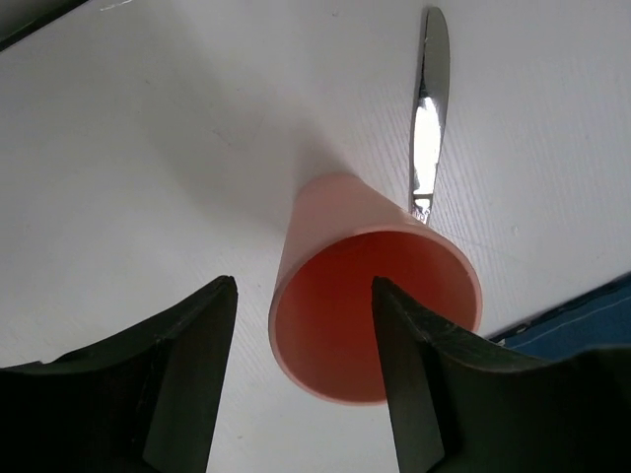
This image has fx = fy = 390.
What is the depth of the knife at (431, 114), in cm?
26.4
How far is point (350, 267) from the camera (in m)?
0.254
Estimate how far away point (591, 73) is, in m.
0.248
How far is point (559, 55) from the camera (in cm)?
24.2
